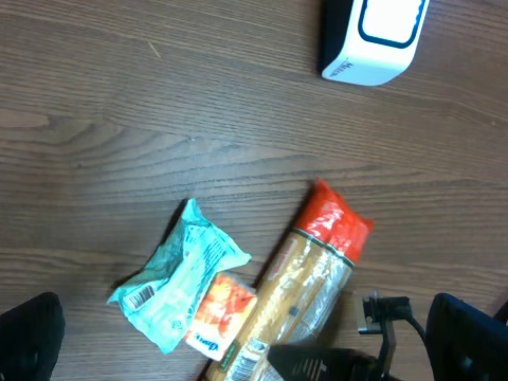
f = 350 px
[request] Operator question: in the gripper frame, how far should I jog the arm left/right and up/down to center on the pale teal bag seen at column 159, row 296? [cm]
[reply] 7.5 cm to the left, then 15.7 cm down
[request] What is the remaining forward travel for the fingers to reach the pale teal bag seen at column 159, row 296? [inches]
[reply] around 6.8 in
